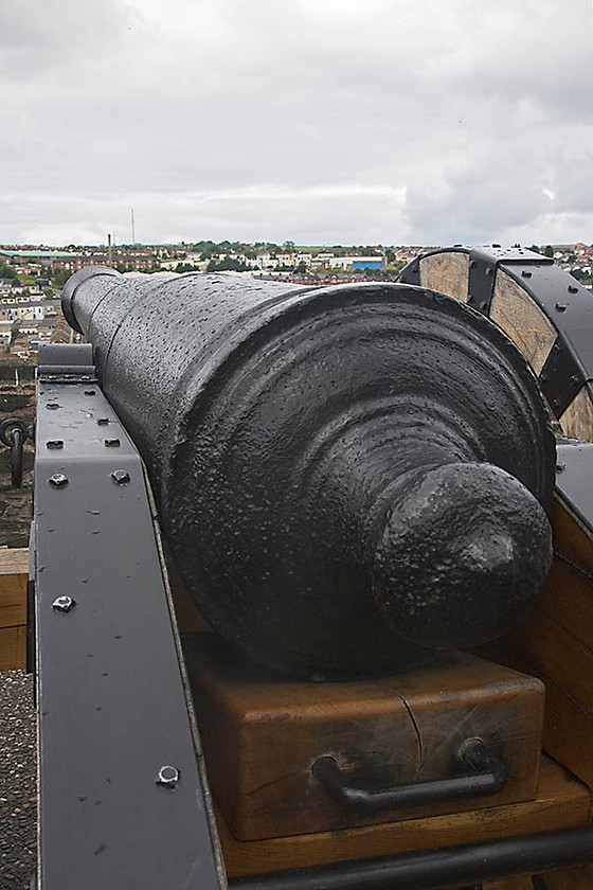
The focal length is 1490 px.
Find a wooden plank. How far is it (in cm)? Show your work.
Location: (356, 735)
Edge pixels: (203, 745), (540, 726)
Size in pixels = √((540 - 203)² + (745 - 726)²) = 338 px
Real size ≈ 31.3 cm
Depth = focal length · real size / size in pixels = 1490 · 31.3 / 338 = 138.0 cm
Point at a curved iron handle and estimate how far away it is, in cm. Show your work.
Location: (419, 791)
Edge pixels: (326, 789), (506, 775)
Size in pixels = √((506 - 326)² + (789 - 775)²) = 181 px
Real size ≈ 16.4 cm
Depth = focal length · real size / size in pixels = 1490 · 16.4 / 181 = 135.0 cm
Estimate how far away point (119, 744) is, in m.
1.236
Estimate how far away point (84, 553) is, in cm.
136.2
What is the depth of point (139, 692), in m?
1.272
